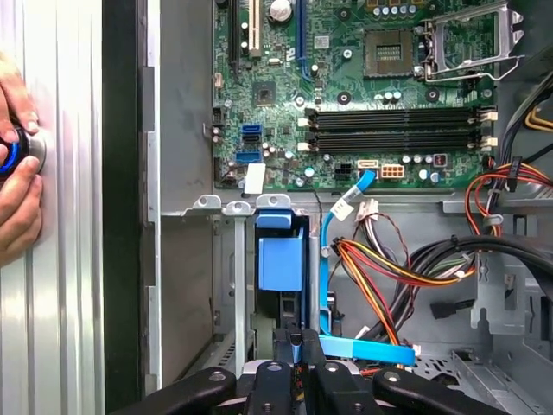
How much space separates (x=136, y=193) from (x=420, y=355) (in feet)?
0.923

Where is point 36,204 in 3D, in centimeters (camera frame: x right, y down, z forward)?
(-24.9, -0.8, 35.2)

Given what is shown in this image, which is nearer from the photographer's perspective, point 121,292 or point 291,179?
point 121,292

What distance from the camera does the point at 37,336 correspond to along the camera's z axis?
1.207ft

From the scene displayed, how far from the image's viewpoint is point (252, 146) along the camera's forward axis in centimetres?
31.6

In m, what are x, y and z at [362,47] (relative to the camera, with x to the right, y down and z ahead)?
(0.077, -0.147, 0.303)

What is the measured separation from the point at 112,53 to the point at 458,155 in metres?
0.271

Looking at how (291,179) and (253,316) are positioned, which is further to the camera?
(291,179)

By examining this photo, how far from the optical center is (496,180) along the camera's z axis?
0.917 feet

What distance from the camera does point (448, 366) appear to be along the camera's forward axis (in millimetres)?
289

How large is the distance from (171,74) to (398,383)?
23.5 centimetres

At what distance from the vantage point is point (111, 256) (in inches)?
6.58

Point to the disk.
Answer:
[281, 259]

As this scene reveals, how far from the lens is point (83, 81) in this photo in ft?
1.176

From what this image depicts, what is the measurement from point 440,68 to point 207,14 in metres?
0.213

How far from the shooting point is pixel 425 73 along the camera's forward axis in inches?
11.51

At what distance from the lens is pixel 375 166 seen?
29.5 cm

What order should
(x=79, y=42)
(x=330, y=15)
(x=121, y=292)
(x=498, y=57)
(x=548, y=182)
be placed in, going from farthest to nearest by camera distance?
(x=79, y=42) > (x=330, y=15) > (x=498, y=57) > (x=548, y=182) > (x=121, y=292)
